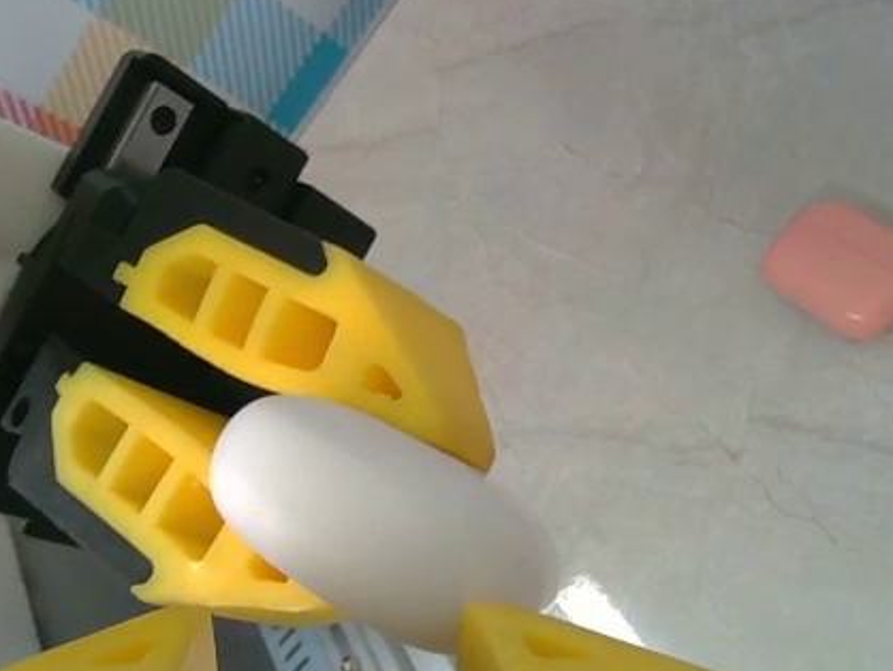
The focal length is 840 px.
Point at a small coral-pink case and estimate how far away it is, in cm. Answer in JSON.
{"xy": [857, 274], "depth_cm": 33.2}
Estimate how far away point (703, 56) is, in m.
0.434
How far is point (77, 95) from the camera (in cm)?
66.4
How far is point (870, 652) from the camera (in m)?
0.309
